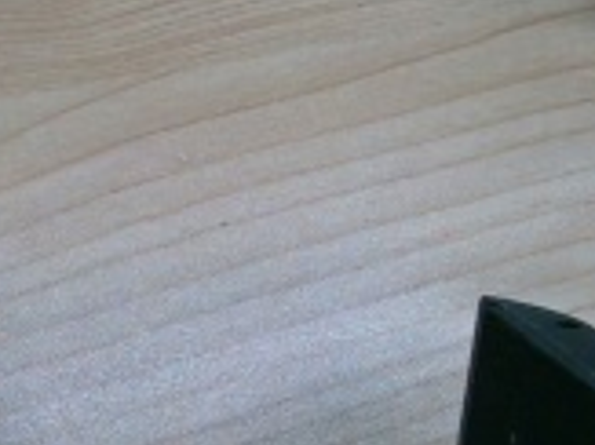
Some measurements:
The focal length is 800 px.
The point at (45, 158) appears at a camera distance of thirteen centimetres.
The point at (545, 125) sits seventeen centimetres from the camera.
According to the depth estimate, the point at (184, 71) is fifteen centimetres from the camera.
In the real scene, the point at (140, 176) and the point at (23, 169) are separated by two centimetres, point to point.
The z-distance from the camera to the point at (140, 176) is thirteen centimetres.
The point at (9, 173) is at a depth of thirteen centimetres.
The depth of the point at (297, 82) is sixteen centimetres.
